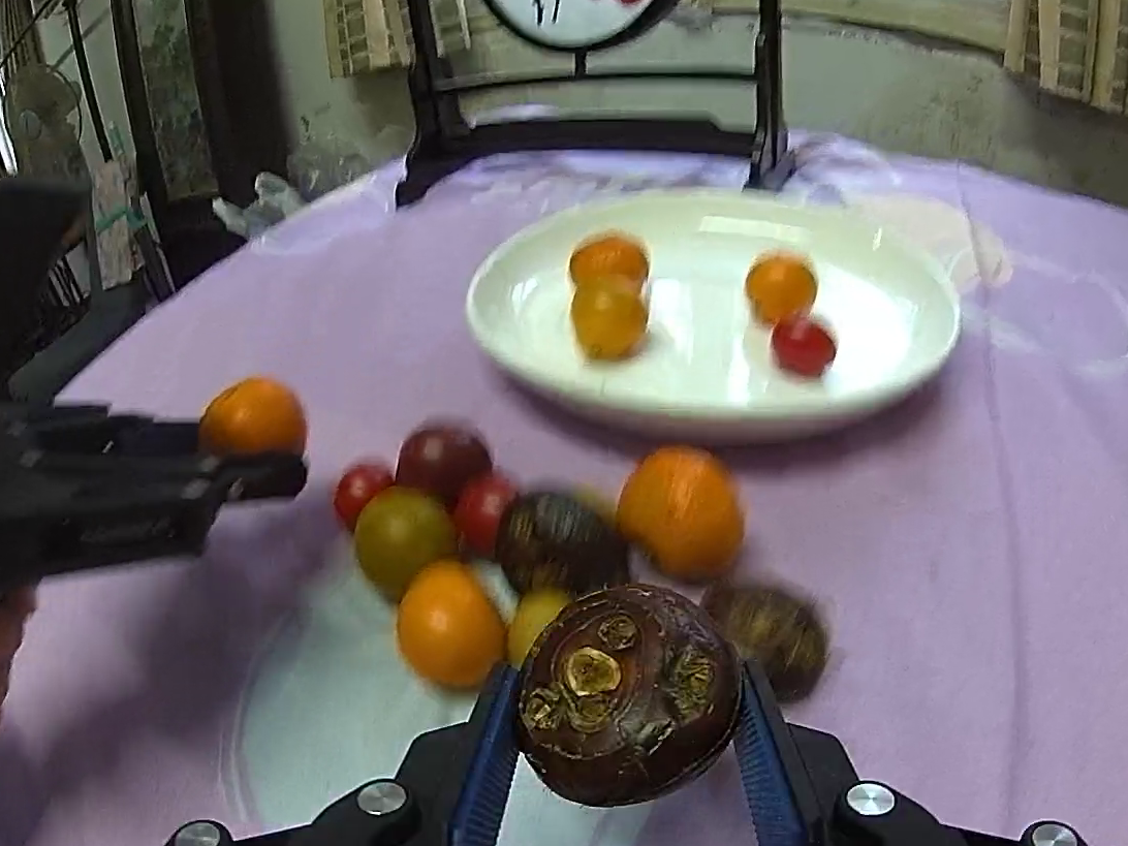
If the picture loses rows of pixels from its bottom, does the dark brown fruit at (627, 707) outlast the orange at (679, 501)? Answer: No.
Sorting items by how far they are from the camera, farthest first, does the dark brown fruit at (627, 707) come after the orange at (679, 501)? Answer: Yes.
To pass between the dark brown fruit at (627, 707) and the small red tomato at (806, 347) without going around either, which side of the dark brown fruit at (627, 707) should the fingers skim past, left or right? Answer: Right.
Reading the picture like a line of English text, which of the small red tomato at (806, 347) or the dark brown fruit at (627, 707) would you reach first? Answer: The dark brown fruit.
